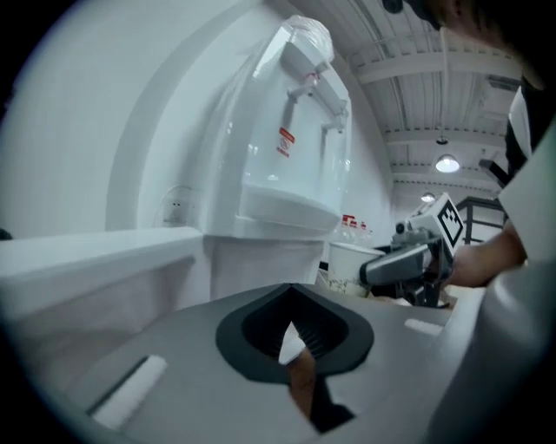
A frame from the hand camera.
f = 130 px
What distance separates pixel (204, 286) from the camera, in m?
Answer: 0.130
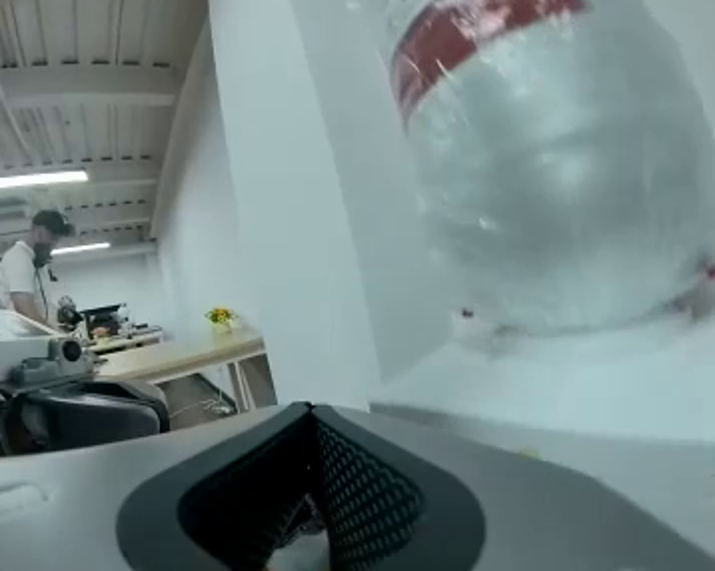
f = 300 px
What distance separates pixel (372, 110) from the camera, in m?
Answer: 0.628
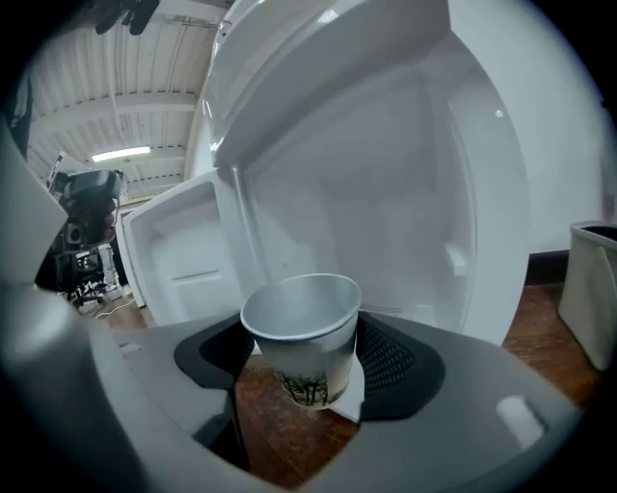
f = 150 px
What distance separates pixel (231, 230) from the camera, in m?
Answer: 0.219
